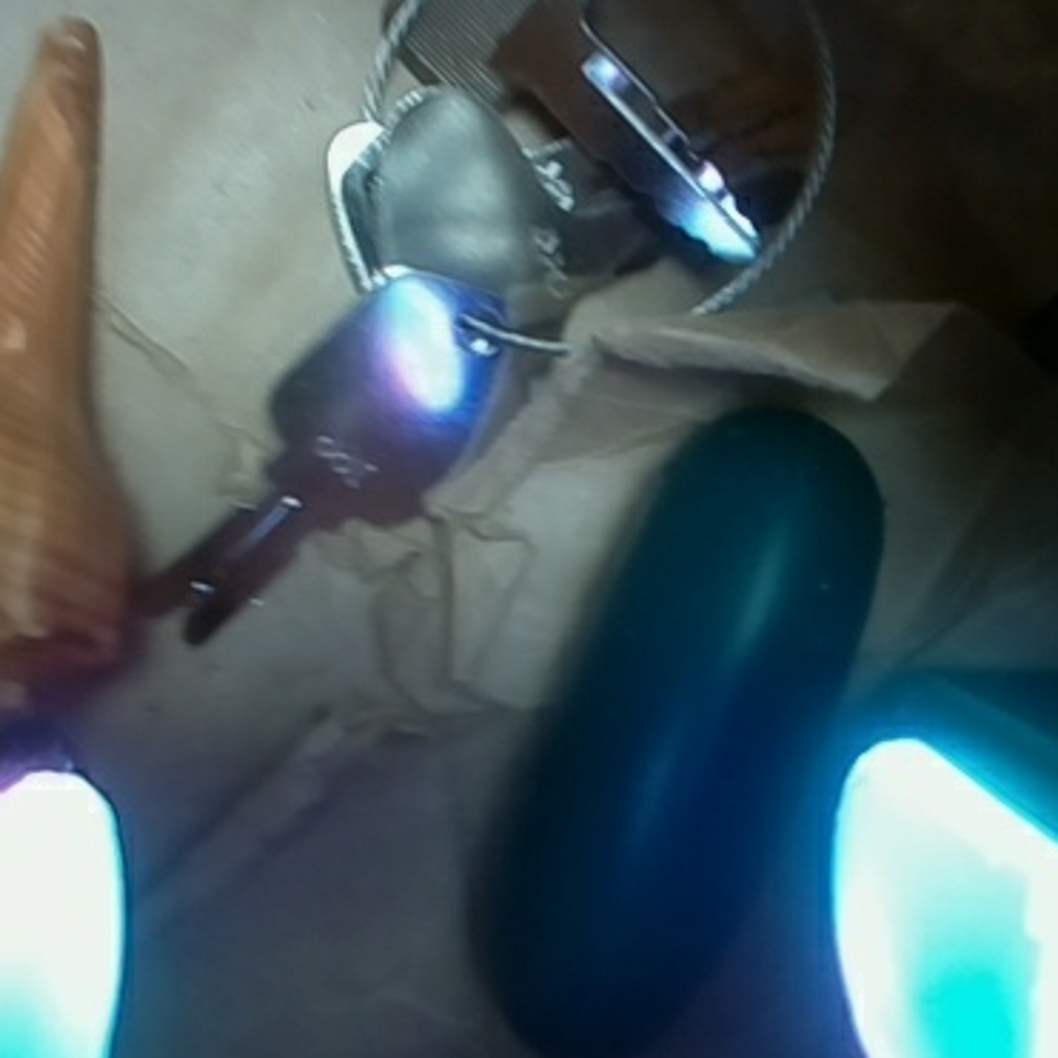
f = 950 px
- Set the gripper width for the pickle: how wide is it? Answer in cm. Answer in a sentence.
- The pickle is approximately 2.6 centimeters in width.
